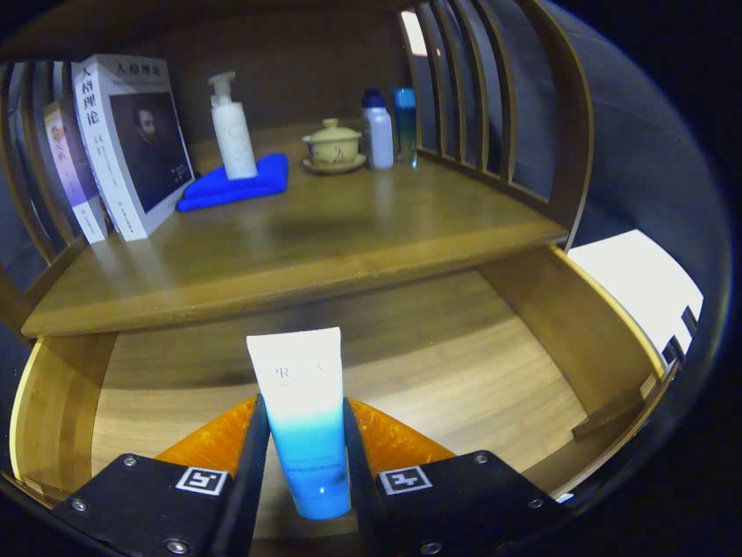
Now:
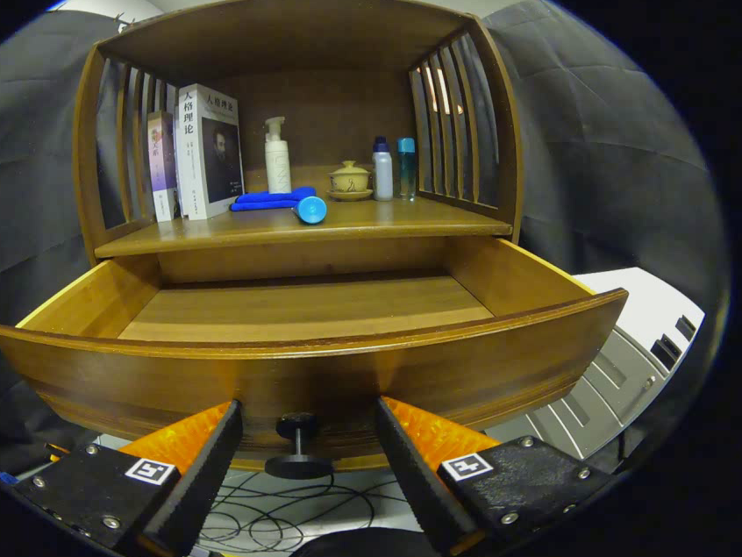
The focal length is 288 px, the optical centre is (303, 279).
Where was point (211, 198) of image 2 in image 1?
[147, 206]
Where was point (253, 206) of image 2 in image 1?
[209, 202]
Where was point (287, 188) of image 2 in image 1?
[250, 165]
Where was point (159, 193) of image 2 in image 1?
[79, 208]
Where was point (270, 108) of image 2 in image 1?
[212, 61]
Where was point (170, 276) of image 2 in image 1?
hidden
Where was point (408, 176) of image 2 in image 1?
[407, 134]
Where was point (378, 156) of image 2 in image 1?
[371, 114]
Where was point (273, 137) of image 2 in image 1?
[221, 100]
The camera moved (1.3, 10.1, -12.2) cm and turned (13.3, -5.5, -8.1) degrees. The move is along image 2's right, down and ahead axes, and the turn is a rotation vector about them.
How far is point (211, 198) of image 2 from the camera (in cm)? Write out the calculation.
Match in image 1: (147, 206)
Lens distortion: too large to triangulate
Depth ≈ 43.2 cm
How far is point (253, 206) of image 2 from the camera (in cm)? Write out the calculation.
Match in image 1: (209, 202)
Lens distortion: too large to triangulate
Depth ≈ 46.8 cm
